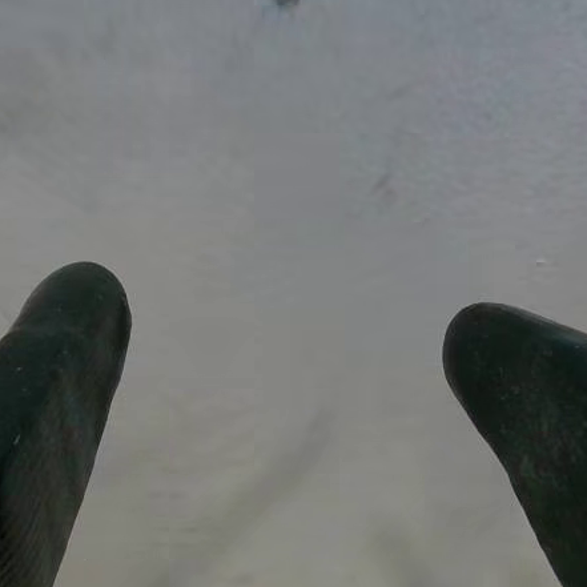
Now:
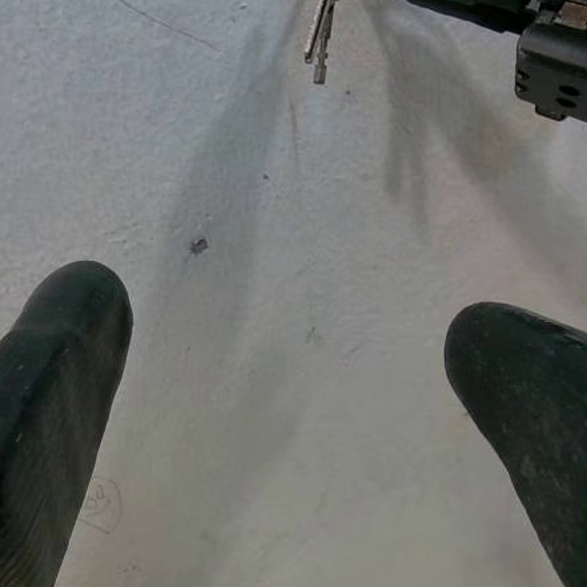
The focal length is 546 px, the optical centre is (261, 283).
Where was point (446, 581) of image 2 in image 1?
[413, 525]
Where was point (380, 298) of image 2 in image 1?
[468, 163]
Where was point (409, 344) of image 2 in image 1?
[478, 237]
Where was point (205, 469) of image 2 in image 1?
[190, 323]
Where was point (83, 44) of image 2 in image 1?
out of view
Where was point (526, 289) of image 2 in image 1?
out of view
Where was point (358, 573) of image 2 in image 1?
[326, 493]
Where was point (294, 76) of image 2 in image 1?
out of view
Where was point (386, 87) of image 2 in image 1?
out of view
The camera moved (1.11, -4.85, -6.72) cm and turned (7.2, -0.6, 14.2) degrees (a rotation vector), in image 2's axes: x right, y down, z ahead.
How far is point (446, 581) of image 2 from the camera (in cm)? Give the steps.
Match in image 1: (413, 525)
Lens distortion: small
Corrected for the turn = (413, 525) rotated by (-7.2, 0.6, -14.2) degrees = (496, 563)
Parallax in x = 496 - 446 = 50 px
Pixels from centre = 496 - 261 = 235 px
Depth = (focal length × move right - pixels from centre × move ahead) / parallax = (546 × 1.11 - 235 × (-6.72)) / 50 = (606.06 - (-1579.2)) / 50 = 2185.26 / 50 = 43.7 cm
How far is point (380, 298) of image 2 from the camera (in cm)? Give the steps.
Match in image 1: (468, 163)
Lens distortion: small
Corrected for the turn = (468, 163) rotated by (-7.2, 0.6, -14.2) degrees = (443, 186)
Parallax in y = 186 - 298 = -112 px
Pixels from centre = 186 - 283 = -97 px
Depth = (focal length × move down - pixels from centre × move ahead) / parallax = (546 × (-4.85) - (-97) × (-6.72)) / (-112) = (-2648.1 - 651.84) / (-112) = -3299.94 / (-112) = 29.5 cm
